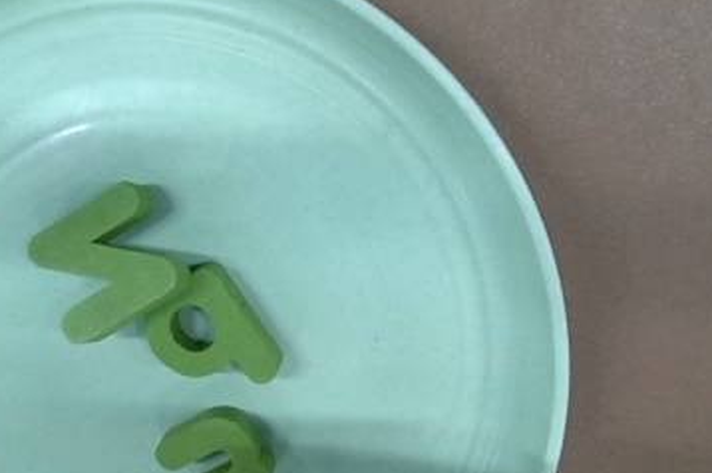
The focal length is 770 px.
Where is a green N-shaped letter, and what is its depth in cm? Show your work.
Pixel: (74, 247)
Edges: (78, 211), (138, 314)
Span in pixels = sqrt((138 - 78)^2 + (314 - 211)^2) = 119 px
Physical span ≈ 2.8 cm
Depth = focal length * physical span / span in pixels = 770 * 2.8 / 119 = 18.1 cm
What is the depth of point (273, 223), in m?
0.19
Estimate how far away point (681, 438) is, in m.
0.20
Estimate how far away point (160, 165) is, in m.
0.19
